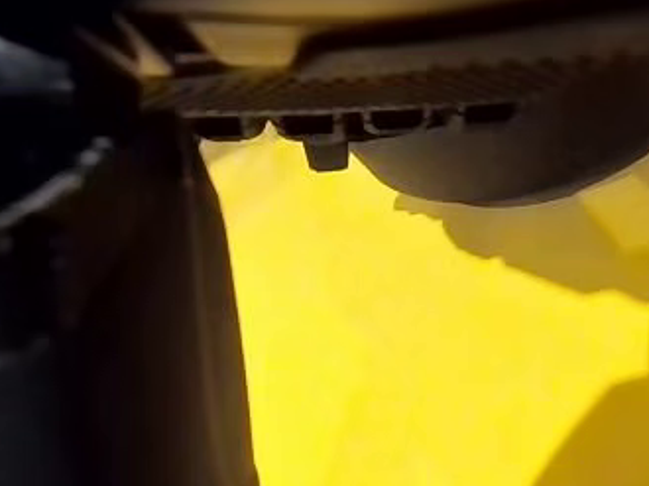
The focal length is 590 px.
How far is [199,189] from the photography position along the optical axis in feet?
0.218

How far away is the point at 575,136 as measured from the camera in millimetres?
128

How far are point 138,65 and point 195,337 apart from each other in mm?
27

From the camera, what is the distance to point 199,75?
60mm

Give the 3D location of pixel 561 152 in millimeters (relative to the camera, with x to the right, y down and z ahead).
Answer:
(51, -19, 130)

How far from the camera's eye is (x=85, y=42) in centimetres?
5.2

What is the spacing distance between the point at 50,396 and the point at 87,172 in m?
0.018

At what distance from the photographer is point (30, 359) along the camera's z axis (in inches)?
1.72

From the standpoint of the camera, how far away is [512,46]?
60 mm

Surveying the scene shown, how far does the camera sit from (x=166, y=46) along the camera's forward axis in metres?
0.056

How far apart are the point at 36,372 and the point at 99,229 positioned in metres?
0.012

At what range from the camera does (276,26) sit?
55 mm

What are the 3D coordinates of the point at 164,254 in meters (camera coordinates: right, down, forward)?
(-0.015, 0.001, 0.056)

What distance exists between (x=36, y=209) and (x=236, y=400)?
0.034 meters

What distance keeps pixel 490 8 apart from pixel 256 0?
0.070 feet

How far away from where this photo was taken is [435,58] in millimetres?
61

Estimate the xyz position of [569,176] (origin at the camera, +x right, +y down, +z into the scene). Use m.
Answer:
(0.053, -0.014, 0.130)

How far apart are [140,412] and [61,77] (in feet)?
0.097
